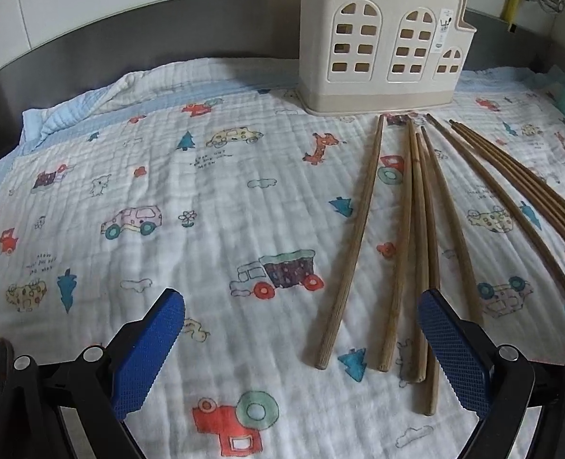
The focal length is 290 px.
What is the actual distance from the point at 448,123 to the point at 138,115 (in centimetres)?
34.6

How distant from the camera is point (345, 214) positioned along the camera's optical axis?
20.0cm

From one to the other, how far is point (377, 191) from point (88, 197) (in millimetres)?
240

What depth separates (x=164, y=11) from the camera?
9.74 inches

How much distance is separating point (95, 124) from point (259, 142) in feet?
0.684

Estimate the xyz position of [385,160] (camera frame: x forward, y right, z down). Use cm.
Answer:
(23.3, 8.7, -5.8)

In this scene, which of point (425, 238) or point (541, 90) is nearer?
point (425, 238)

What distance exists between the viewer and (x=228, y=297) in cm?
16.5

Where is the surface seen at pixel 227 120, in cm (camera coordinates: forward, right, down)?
(26.8, -5.4, -10.4)

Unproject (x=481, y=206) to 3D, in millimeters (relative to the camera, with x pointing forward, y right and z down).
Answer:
(200, 162, -16)

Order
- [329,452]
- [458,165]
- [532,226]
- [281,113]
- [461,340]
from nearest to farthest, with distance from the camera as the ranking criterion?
[461,340] → [329,452] → [532,226] → [458,165] → [281,113]

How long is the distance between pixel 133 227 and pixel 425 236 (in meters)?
0.205

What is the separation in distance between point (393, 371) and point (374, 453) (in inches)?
1.87

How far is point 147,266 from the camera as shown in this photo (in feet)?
0.578

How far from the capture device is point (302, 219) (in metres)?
0.197

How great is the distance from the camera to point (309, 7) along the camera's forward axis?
19.9 centimetres

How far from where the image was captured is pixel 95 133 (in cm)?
26.8

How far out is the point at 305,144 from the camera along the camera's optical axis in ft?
0.803

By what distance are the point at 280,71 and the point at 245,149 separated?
0.492ft

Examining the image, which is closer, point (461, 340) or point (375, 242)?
point (461, 340)

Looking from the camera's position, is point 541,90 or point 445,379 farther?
point 541,90

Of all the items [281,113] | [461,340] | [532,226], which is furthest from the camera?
[281,113]

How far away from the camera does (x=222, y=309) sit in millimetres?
161
